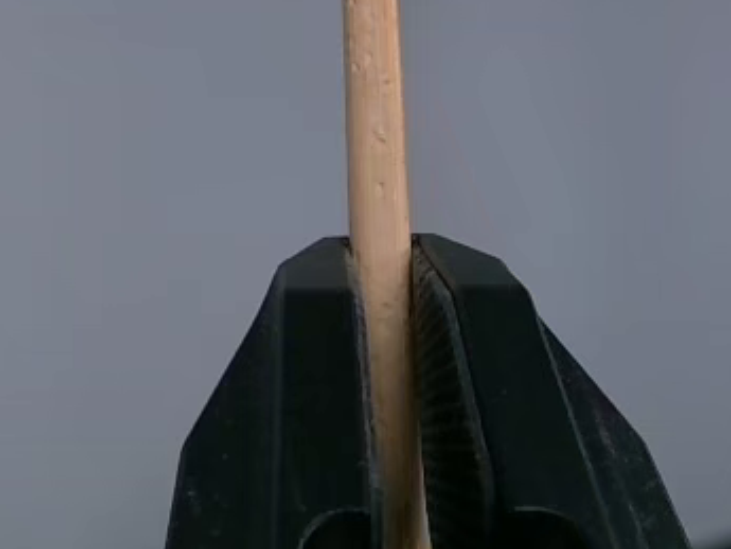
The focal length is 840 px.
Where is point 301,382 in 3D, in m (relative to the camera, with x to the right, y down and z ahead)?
(-0.005, 0.009, 0.068)

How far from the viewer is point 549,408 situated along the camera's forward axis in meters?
0.07

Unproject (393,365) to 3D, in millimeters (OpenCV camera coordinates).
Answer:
(3, 9, 88)

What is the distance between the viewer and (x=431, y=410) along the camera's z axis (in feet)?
0.26

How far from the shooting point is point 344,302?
2.97 inches

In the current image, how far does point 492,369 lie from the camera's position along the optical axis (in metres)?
0.07

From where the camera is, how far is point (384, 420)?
8.7cm

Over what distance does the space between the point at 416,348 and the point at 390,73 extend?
32mm

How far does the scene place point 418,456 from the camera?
3.41 inches

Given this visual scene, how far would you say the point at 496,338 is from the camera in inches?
2.86

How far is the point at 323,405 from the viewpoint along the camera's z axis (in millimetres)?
66

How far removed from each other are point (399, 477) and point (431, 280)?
0.066 feet

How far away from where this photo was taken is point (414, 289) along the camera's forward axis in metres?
0.09

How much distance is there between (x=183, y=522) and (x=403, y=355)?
0.107 feet

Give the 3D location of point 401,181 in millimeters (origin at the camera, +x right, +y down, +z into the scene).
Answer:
(4, -11, 95)
